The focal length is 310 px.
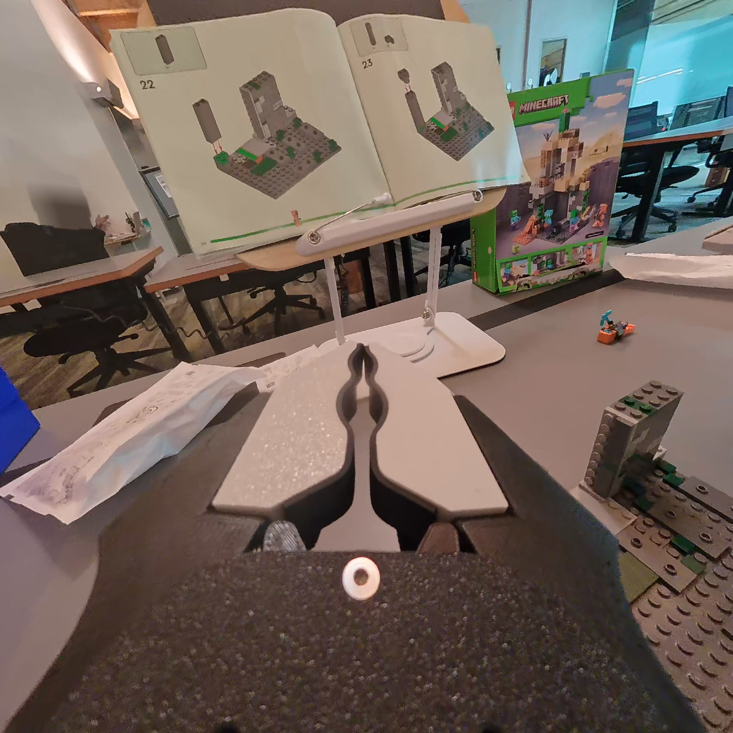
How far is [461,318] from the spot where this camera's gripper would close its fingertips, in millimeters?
360

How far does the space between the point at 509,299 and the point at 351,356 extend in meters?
0.472

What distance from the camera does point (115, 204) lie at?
3428 mm

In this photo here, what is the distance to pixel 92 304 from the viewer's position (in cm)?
136.7

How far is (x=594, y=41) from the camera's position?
432.6 cm

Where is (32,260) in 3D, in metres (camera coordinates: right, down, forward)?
(-1.978, -0.625, 1.822)

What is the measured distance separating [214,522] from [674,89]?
7.070 metres

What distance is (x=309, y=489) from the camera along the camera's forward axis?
0.219 ft

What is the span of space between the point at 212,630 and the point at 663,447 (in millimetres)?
313

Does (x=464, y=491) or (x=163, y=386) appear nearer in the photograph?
(x=464, y=491)

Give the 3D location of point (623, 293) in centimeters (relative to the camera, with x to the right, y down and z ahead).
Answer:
(37.7, -10.7, 45.1)

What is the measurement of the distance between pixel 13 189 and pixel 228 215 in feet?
14.598

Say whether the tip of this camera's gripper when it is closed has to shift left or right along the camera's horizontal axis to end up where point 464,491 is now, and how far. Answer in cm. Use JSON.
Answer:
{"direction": "right", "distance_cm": 2.3}

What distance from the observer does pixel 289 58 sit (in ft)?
0.879

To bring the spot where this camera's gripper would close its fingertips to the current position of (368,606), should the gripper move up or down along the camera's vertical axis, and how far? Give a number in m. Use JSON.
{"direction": "down", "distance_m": 0.045}

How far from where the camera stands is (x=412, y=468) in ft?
0.236

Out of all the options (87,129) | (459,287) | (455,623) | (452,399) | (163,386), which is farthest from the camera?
(87,129)

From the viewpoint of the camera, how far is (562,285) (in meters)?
0.511

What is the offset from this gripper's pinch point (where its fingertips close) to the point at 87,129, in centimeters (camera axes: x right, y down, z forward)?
(-288.0, -243.1, 303.0)

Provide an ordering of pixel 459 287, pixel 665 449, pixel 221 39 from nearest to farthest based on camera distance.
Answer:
1. pixel 665 449
2. pixel 221 39
3. pixel 459 287

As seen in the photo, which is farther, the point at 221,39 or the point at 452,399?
the point at 221,39

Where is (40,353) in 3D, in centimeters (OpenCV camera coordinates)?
(-174.3, -6.8, 164.5)

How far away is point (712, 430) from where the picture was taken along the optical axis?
238 millimetres

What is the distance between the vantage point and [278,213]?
27.5cm

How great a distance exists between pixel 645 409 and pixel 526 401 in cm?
12.9

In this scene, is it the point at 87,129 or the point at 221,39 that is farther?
the point at 87,129

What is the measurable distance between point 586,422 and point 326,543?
0.235 metres
